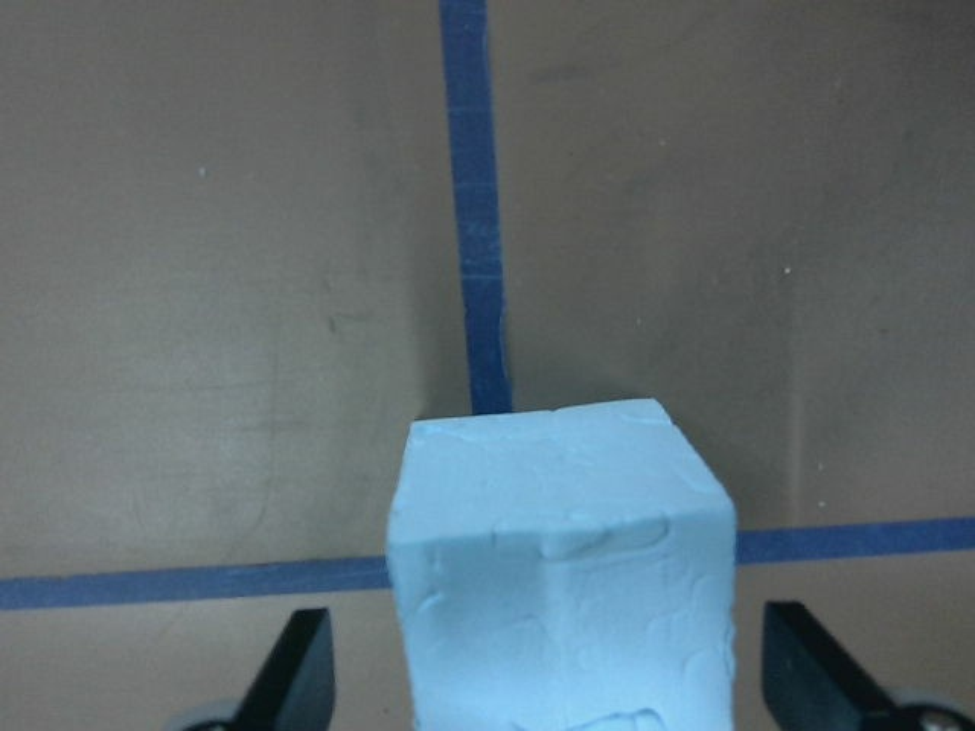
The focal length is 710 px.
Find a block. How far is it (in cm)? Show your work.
Location: (559, 541)
Edge pixels: (389, 565), (733, 565)
Apparent size = 733 - 389 = 344 px
True size: about 5.9 cm
Distance from the camera = focal length * true size / apparent size = 710 * 5.9 / 344 = 12.2 cm
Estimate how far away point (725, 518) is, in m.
0.119
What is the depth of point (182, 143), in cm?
15.8
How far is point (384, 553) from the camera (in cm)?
18.7
